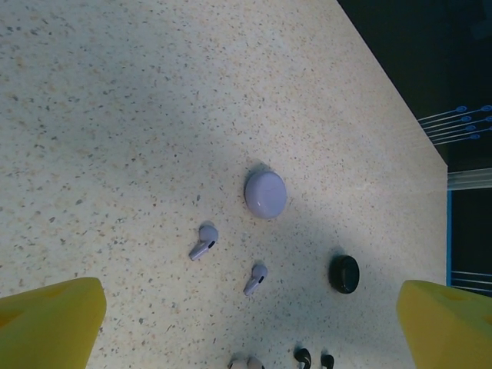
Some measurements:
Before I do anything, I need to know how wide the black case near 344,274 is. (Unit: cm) 4.2 cm
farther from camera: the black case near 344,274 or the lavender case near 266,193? the black case
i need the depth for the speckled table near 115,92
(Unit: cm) 22.4 cm
